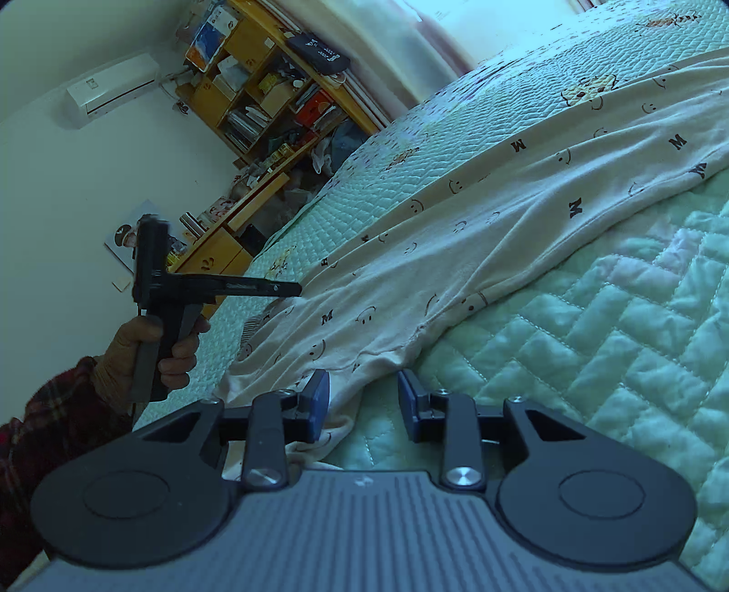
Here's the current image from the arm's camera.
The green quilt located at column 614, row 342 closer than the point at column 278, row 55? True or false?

true

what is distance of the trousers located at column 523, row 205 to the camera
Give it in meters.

0.177 meters.

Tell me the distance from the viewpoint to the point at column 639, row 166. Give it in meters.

It's about 0.125 meters away.

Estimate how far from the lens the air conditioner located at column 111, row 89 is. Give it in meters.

The air conditioner located at column 111, row 89 sits about 1.588 meters away.

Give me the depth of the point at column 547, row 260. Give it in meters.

The camera is 0.138 meters from the point at column 547, row 260.

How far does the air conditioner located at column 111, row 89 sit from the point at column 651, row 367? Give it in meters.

About 2.874 meters, straight-line.

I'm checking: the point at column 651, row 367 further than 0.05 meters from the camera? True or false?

true

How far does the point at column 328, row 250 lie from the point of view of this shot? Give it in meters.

Roughly 0.445 meters from the viewpoint.

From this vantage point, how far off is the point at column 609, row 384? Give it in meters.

It's roughly 0.082 meters from the lens.

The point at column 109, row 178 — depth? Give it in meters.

About 1.653 meters from the camera.

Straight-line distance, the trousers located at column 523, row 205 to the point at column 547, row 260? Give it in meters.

My estimate is 0.054 meters.

